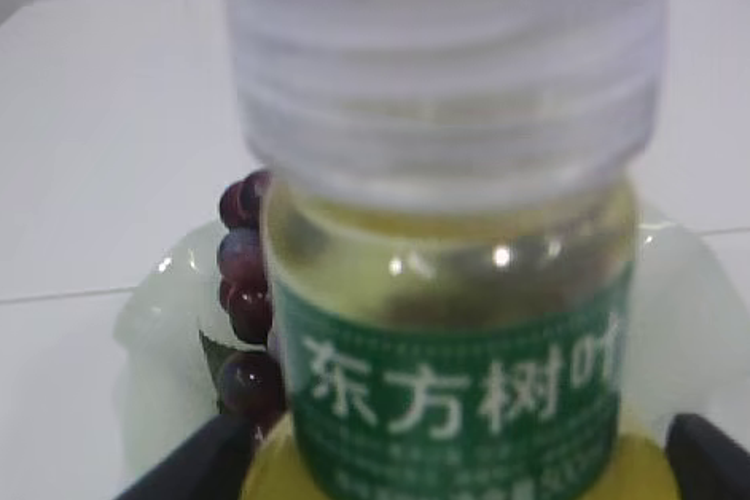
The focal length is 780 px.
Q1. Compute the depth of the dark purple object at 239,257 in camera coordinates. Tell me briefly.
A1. It's about 237 mm away.

